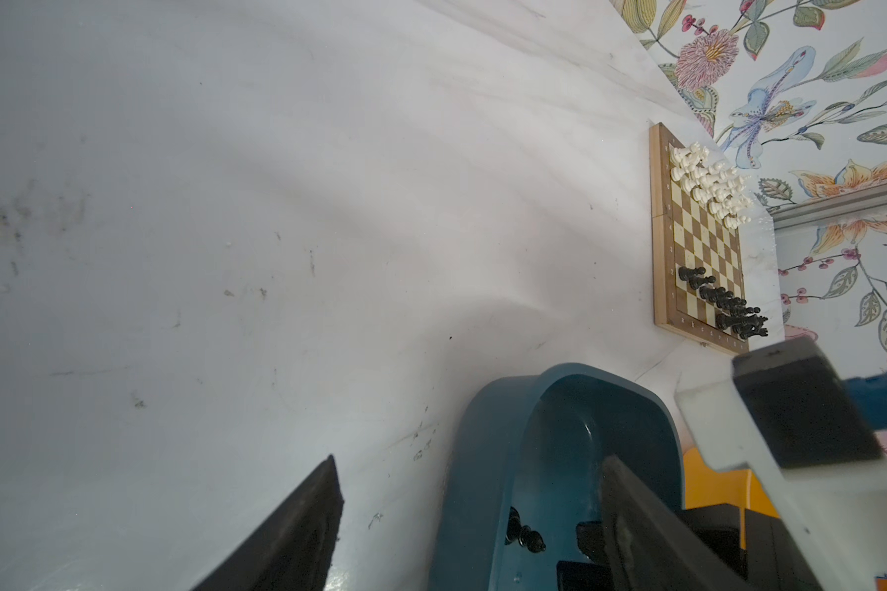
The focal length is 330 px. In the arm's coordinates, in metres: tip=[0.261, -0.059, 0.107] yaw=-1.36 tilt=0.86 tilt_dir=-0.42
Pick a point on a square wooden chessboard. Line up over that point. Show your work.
Square wooden chessboard: at (692, 240)
Spot straight below the gripper: (359, 427)
Gap right in the image ≈ 0.399 m
Gap up in the image ≈ 0.166 m
Image right, in the arm's axes = (cos(yaw), sin(yaw)) = (cos(-1.36), sin(-1.36)) = (0.209, -0.978)
Image up, in the arm's axes = (-sin(yaw), cos(yaw)) = (0.978, 0.209)
Move = gap right × image right + gap up × image up = 0.399 × (0.209, -0.978) + 0.166 × (0.978, 0.209) = (0.246, -0.356) m
New position = tip + move = (0.261, -0.059) + (0.246, -0.356) = (0.507, -0.415) m
Length of the move = √(0.246² + (-0.356)²) = 0.433 m
Lined up before the move (within 0.02 m)? 0.433 ≥ 0.02, so no
